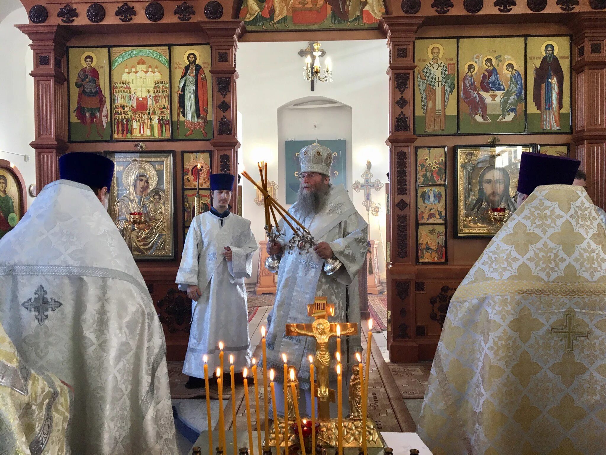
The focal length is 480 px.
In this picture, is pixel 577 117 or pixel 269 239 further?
pixel 577 117

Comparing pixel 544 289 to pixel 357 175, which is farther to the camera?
pixel 357 175

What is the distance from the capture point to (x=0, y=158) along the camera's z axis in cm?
792

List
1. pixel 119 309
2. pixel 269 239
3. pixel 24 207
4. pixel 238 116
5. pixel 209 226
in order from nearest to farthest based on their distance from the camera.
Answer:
pixel 119 309, pixel 269 239, pixel 209 226, pixel 24 207, pixel 238 116

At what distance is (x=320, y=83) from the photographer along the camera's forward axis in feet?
43.6

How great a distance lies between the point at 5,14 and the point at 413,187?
700cm

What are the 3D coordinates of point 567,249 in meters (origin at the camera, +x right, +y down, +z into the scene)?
(1.28, 0.11, 2.30)

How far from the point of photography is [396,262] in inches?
238

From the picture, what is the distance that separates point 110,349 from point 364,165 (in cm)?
1183

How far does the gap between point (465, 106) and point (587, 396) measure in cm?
455

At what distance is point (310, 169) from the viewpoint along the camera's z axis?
13.5 feet

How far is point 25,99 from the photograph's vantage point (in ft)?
29.3

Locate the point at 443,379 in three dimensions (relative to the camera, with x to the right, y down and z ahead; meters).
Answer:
(0.75, 0.81, 2.54)

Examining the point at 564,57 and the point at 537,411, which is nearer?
the point at 537,411

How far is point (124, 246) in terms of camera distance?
2.38 meters

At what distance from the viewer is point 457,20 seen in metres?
5.96

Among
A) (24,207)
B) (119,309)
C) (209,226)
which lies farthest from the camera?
(24,207)

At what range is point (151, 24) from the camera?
5973mm

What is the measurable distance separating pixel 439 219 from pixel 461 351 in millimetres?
3836

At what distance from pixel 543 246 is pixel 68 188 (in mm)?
2347

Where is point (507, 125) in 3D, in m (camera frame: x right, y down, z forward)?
(2.61, -1.30, 6.08)

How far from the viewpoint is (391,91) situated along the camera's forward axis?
5.97m

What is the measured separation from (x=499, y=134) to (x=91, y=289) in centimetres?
541
